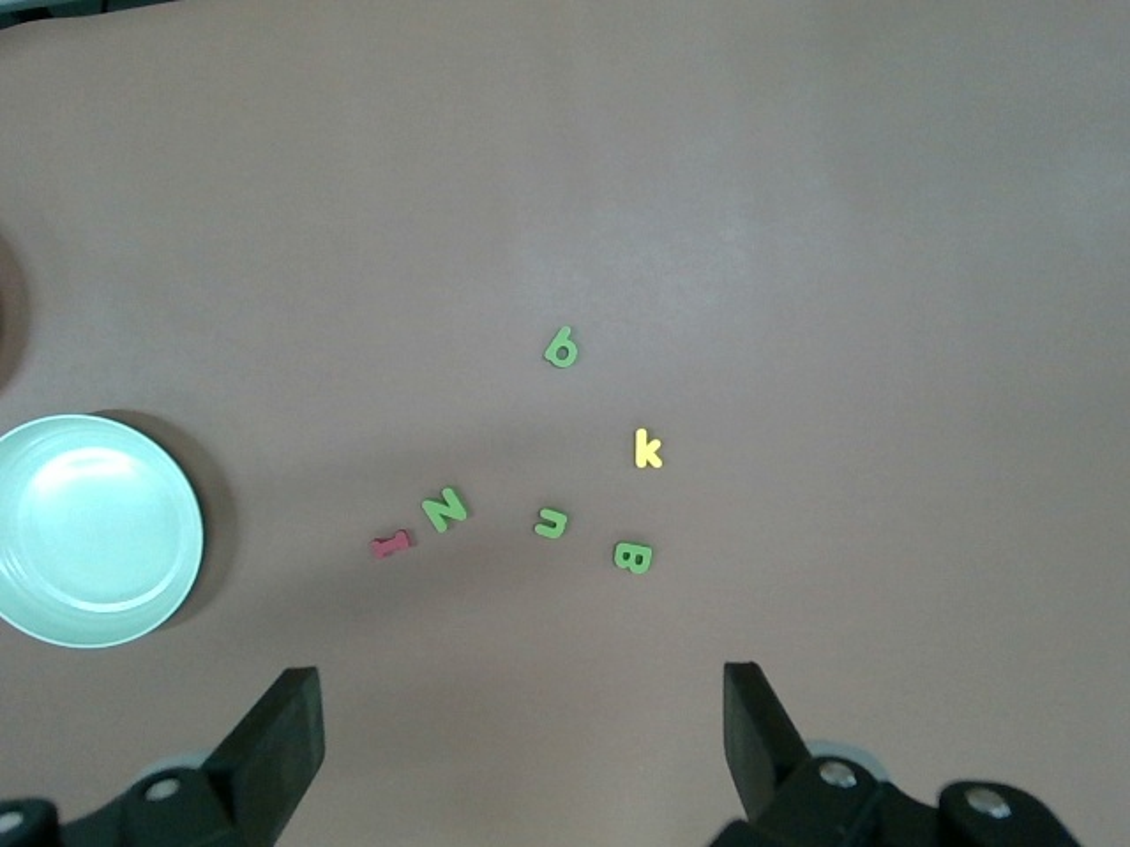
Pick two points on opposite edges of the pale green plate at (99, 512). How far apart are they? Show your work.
Physical size: about 19.6 cm
Edge pixels: (101, 419), (101, 646)
Size in pixels = 646 - 419 = 227 px
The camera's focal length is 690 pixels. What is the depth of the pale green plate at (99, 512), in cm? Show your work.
Distance = focal length * physical size / size in pixels = 690 * 19.6 / 227 = 59.6 cm
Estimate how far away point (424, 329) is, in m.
0.576
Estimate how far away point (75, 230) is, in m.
0.561
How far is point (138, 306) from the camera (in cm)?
56.8
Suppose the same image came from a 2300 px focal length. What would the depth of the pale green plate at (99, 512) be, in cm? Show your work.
Distance = focal length * physical size / size in pixels = 2300 * 19.6 / 227 = 198.6 cm
